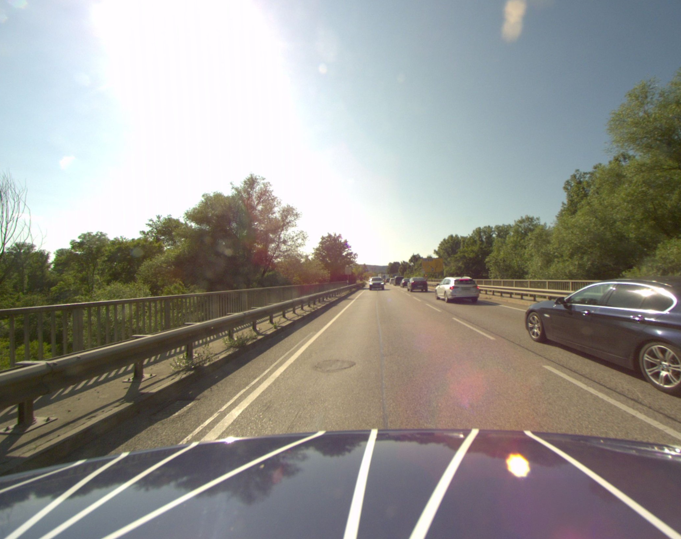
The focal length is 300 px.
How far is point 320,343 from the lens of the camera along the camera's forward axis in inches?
304

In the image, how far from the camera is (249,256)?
99.3ft

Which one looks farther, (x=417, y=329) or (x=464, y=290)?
(x=464, y=290)

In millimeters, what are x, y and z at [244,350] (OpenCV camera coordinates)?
(-1987, 1718, 6510)

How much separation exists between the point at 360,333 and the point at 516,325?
16.9ft

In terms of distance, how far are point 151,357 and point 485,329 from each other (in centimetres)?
820

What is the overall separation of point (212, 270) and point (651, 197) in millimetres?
33392

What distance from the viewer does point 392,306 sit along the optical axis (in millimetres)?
16987

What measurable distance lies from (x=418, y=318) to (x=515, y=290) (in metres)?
10.5

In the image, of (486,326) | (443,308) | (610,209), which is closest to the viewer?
(486,326)

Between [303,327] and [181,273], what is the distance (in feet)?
81.5

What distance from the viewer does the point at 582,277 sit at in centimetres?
1662

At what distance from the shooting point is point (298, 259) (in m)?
34.2

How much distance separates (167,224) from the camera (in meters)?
84.1

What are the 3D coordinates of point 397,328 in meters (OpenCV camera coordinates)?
(1.91, 1.93, 9.56)

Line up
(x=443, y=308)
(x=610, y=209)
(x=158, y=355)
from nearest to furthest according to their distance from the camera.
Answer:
1. (x=158, y=355)
2. (x=443, y=308)
3. (x=610, y=209)

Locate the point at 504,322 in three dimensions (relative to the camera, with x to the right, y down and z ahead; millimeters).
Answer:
(5824, 1870, 9884)

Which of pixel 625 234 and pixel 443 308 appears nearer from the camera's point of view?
pixel 443 308

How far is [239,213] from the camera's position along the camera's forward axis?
29416 millimetres

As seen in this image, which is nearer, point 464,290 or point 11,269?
point 464,290

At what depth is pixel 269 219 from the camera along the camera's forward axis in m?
32.9

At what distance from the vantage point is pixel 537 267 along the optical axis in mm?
20604

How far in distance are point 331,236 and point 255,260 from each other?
82.4ft
